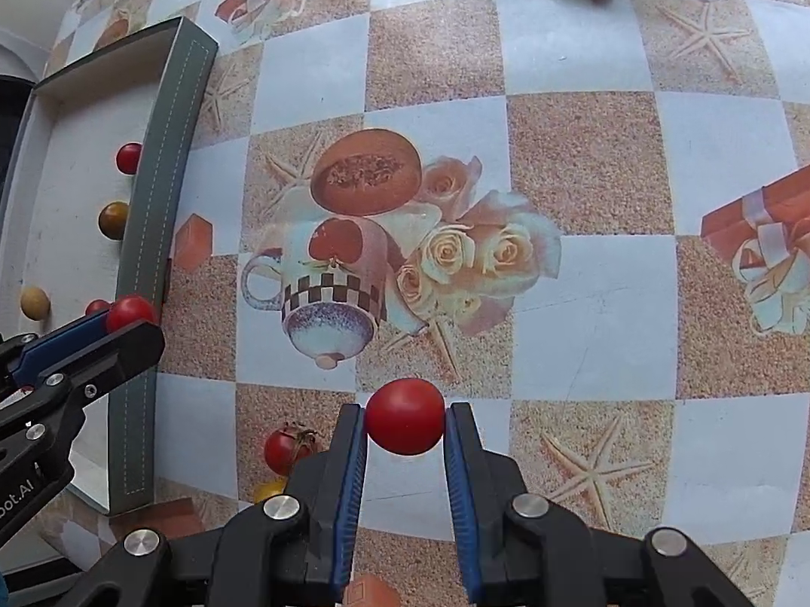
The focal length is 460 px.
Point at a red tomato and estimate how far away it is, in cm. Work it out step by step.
Location: (403, 419)
Endpoints: (405, 378), (405, 454)
Span in the image = 454 - 378 = 76 px
Physical span: about 2.1 cm
Distance from the camera = focal length * physical span / span in the image = 460 * 2.1 / 76 = 12.7 cm
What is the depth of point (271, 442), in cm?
18.8
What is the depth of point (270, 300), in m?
0.21
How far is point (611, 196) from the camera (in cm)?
16.7
